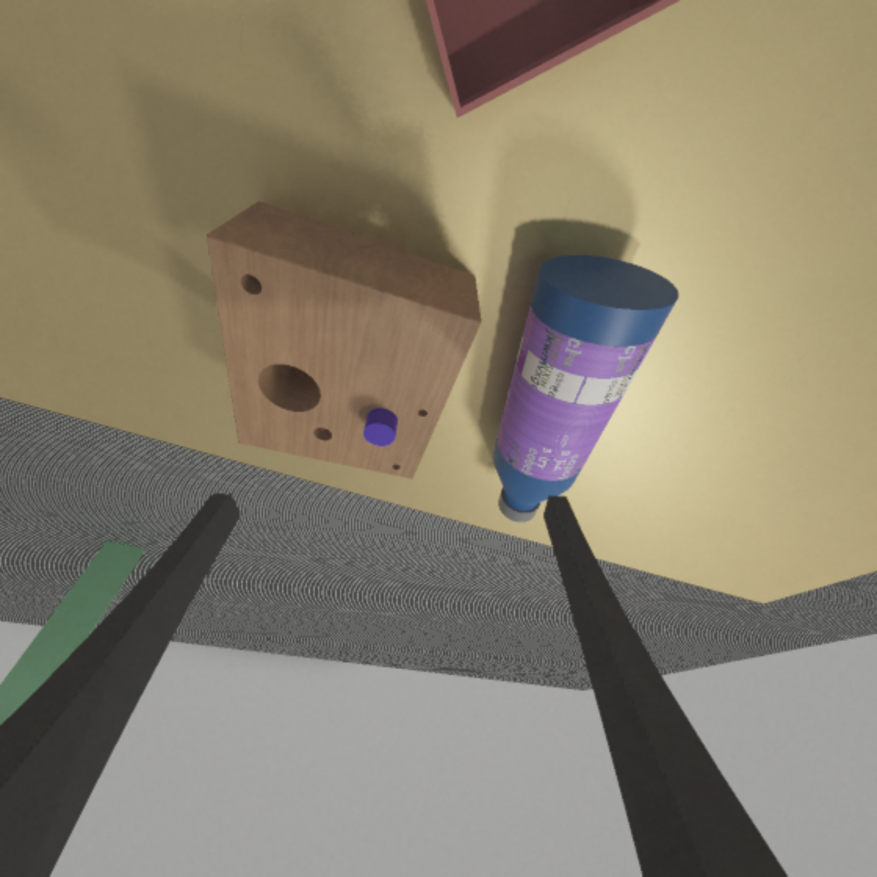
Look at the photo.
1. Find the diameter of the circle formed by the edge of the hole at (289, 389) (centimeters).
2.9 centimetres
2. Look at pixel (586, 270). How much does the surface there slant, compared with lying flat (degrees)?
90 degrees
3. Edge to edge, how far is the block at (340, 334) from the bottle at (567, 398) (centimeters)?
2.4 centimetres
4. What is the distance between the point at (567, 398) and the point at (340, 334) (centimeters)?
10.3 centimetres
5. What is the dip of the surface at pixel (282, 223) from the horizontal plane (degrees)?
90 degrees
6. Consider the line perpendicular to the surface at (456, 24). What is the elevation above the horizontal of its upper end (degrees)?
90 degrees
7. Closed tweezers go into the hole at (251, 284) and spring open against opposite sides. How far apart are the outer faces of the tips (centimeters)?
0.8 centimetres
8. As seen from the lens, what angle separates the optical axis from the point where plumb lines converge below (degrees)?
46 degrees
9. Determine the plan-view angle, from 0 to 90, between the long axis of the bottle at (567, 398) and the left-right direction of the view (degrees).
87 degrees
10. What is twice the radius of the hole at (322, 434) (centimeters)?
1.0 centimetres
